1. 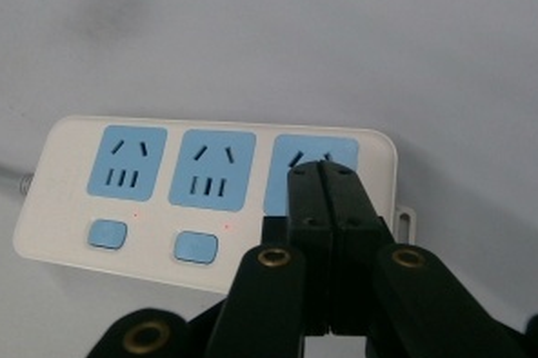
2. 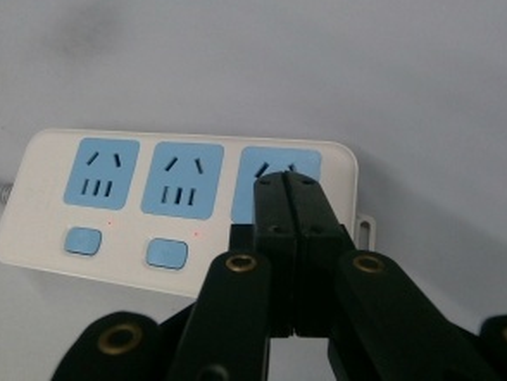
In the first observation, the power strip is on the left.
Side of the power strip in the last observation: left.
